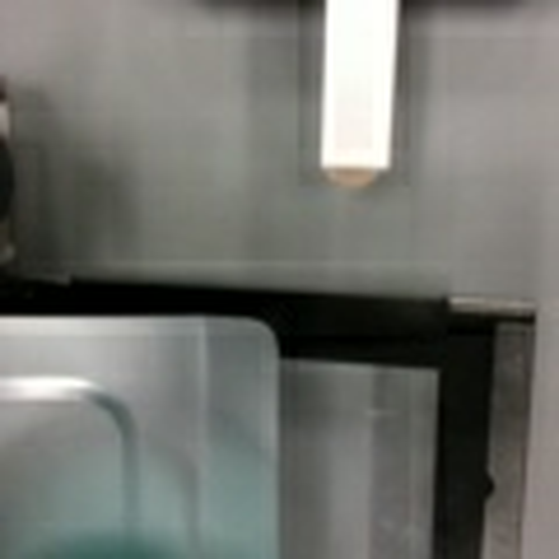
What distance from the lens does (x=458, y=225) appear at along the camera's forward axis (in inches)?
10.82

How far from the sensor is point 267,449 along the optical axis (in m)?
0.226

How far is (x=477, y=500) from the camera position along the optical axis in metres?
0.239

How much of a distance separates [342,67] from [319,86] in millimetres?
75

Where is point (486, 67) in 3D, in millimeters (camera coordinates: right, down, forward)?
(69, -87, 266)

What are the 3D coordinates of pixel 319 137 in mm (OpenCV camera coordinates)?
(6, -63, 272)

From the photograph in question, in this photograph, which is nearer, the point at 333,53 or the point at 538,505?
the point at 333,53

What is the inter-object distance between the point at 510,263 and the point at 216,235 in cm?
11.6

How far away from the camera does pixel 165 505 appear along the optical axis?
23.0 centimetres

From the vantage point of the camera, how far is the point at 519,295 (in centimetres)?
27.8

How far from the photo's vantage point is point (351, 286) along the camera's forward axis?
27.8 centimetres

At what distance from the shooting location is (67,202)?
282 millimetres

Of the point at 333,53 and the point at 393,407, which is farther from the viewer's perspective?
the point at 393,407

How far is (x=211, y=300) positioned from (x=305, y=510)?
0.346 ft

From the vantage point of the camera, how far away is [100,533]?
0.232m

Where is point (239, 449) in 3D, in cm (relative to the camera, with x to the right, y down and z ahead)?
(-2.0, 4.8, 22.6)

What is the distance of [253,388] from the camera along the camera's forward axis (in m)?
0.223

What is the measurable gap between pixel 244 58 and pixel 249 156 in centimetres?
3.6

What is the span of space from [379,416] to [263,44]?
0.154 meters
